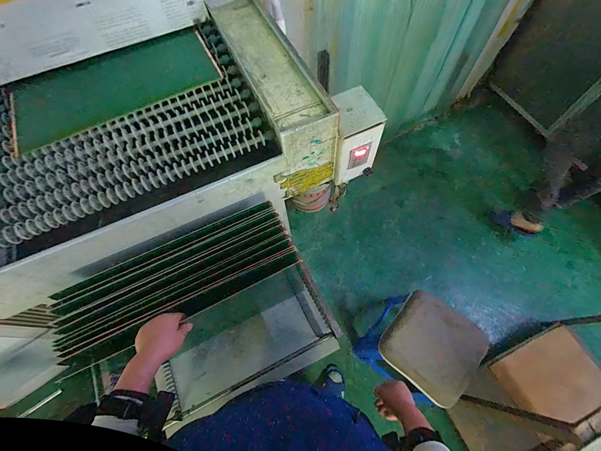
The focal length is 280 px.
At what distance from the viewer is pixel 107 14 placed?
30.09 inches

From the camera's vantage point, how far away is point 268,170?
2.240 ft

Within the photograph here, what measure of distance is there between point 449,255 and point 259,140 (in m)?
1.320

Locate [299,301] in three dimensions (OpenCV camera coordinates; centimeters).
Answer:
(-0.2, 27.4, 100.2)

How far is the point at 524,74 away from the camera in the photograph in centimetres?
178.0

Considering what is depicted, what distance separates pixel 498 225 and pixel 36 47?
6.713ft

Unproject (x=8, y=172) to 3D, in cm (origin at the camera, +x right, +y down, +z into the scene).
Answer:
(-72.3, -13.2, 69.0)

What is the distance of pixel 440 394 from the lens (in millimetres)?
946

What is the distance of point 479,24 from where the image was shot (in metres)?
1.436

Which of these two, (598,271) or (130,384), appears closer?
(130,384)

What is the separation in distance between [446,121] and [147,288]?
6.720 ft

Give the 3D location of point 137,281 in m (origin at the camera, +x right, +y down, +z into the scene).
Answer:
(-0.377, 0.129, 0.644)

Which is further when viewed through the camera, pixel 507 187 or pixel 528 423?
pixel 507 187

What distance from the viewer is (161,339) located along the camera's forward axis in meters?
0.549

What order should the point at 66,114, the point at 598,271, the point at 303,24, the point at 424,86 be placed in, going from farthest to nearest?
the point at 424,86 → the point at 598,271 → the point at 303,24 → the point at 66,114

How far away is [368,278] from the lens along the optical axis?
5.058 feet

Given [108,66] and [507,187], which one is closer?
[108,66]

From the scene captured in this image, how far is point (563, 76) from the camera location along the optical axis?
1629mm

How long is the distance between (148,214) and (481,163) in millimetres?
1891

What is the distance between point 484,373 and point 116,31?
1.934 meters

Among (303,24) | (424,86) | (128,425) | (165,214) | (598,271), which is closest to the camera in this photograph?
(128,425)

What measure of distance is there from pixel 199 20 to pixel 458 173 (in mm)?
1601

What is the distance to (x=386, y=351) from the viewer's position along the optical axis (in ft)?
3.322
